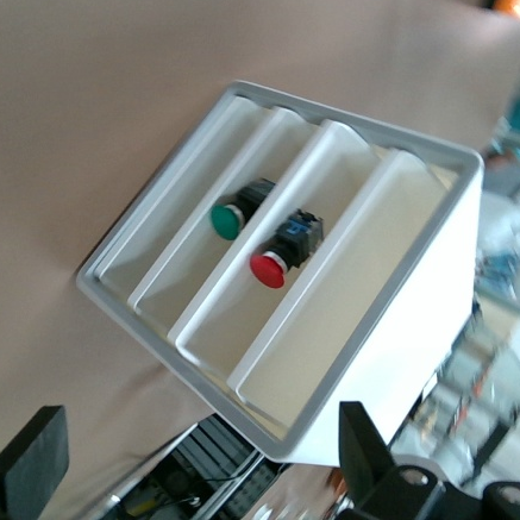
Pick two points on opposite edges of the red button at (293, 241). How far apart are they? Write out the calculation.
Actual size ≈ 8.3 cm
Edges: (258, 278), (317, 217)
Apparent size = √((317 − 258)² + (278 − 217)²) = 85 px
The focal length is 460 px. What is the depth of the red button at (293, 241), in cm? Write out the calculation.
Distance = focal length × actual size / apparent size = 460 × 8.3 / 85 = 44.9 cm
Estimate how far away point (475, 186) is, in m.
0.371
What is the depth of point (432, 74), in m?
0.892
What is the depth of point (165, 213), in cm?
50.6
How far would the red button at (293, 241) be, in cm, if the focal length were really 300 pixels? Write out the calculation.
Distance = focal length × actual size / apparent size = 300 × 8.3 / 85 = 29.3 cm
